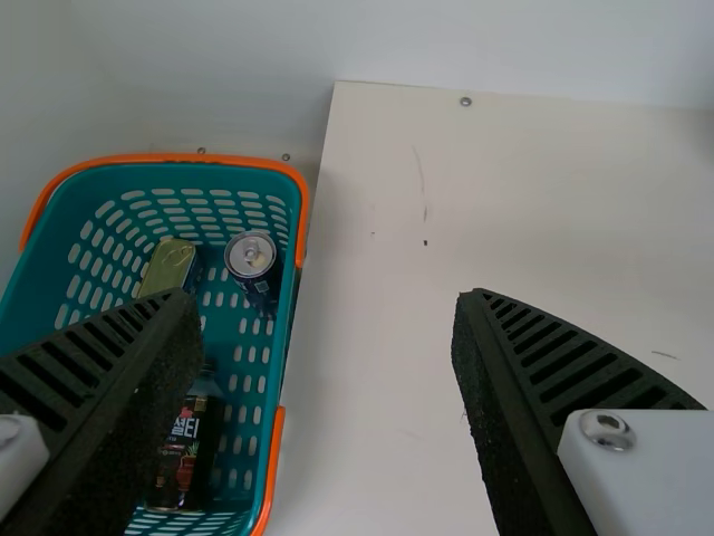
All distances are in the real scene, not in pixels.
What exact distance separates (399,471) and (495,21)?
0.46m

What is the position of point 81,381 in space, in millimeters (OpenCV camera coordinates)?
(-54, 24, 84)

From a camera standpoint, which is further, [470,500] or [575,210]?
[575,210]

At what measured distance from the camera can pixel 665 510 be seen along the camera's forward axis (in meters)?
0.05

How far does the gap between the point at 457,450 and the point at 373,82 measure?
0.44 m

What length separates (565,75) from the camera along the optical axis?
515 mm

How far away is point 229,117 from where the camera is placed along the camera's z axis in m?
0.65

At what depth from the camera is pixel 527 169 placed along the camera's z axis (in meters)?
0.51

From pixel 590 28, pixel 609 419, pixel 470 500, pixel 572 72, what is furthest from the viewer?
pixel 572 72

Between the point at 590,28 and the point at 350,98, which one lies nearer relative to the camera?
the point at 590,28

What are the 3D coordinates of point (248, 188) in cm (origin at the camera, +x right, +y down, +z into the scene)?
(-12.3, -8.2, 49.3)

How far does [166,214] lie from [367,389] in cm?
33.4

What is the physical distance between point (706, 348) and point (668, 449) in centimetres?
47.1

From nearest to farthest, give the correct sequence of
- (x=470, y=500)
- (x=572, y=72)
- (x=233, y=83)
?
1. (x=470, y=500)
2. (x=572, y=72)
3. (x=233, y=83)

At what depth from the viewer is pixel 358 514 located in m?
0.37

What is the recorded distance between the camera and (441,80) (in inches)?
21.43

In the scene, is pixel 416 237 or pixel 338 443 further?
pixel 416 237

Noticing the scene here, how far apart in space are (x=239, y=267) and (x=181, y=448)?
0.661ft

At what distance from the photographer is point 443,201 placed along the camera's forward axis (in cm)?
49.1

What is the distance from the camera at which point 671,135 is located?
52.1 centimetres

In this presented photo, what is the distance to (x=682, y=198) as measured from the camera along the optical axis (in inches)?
19.20

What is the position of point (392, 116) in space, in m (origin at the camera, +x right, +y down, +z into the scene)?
(0.044, -0.179, 0.539)

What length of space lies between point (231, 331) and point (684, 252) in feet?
1.77
